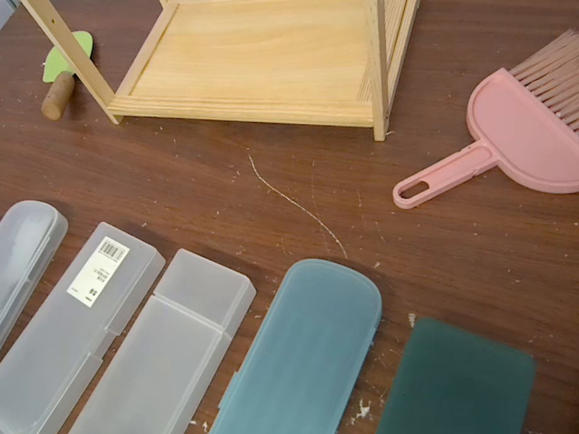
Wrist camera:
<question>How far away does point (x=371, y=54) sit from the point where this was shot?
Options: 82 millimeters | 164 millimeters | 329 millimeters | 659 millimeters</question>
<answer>329 millimeters</answer>
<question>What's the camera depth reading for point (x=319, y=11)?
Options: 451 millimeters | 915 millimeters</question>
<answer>451 millimeters</answer>
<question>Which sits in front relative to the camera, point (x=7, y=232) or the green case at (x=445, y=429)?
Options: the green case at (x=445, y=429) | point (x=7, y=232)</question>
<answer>the green case at (x=445, y=429)</answer>
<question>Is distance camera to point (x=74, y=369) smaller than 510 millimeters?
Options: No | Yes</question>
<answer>Yes</answer>
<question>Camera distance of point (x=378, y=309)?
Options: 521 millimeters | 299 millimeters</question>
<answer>299 millimeters</answer>
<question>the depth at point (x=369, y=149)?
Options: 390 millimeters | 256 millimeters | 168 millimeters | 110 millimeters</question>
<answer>390 millimeters</answer>
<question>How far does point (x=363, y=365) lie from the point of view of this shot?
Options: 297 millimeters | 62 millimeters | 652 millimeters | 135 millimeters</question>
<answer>297 millimeters</answer>
